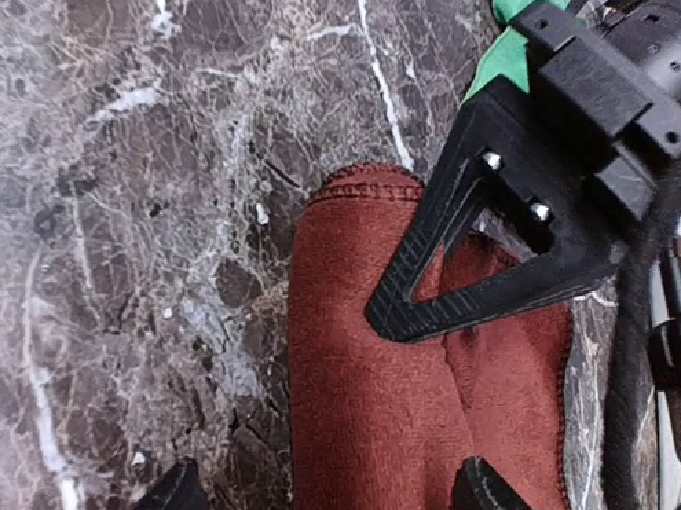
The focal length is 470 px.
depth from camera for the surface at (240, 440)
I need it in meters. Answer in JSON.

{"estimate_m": 0.144}

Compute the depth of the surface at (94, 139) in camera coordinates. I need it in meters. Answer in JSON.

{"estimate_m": 0.144}

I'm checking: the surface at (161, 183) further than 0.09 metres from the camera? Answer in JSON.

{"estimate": true}

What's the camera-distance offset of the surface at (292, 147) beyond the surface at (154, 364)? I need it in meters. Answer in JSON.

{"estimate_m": 0.051}

